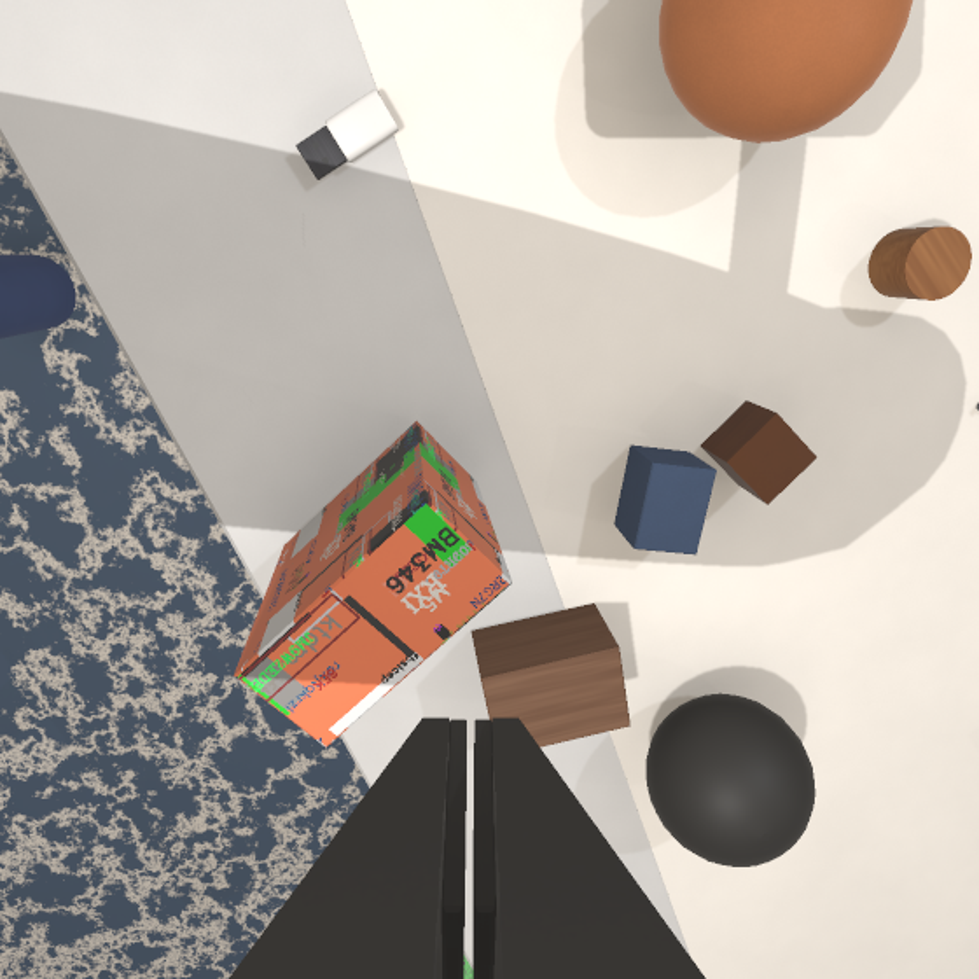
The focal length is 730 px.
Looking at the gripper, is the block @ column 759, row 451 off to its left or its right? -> Right, no doubt.
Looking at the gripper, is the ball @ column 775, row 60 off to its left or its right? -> Right, no doubt.
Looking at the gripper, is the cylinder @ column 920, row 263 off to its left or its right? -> Right, no doubt.
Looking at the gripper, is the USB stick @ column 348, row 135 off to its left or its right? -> Left, no doubt.
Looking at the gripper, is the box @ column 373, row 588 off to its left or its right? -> Left, no doubt.
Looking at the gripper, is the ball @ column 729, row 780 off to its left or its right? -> Right, no doubt.
